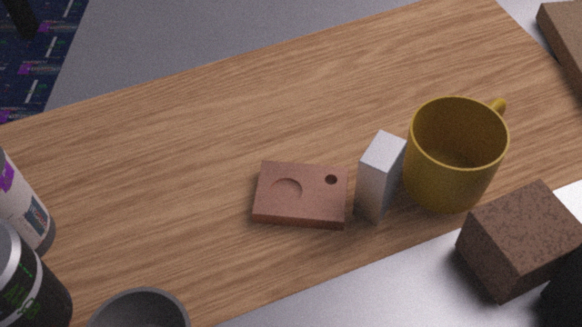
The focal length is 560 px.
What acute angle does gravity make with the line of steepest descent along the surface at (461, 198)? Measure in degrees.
3
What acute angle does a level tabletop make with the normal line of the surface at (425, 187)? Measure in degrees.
3
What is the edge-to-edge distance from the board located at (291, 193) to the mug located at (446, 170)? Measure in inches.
2.0
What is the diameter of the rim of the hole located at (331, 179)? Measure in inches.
0.5
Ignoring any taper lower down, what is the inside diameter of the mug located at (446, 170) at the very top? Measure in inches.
3.1
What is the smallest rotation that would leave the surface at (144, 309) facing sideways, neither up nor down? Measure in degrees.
28
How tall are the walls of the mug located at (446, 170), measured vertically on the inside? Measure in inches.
2.8
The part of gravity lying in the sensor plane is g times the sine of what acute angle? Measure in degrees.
36
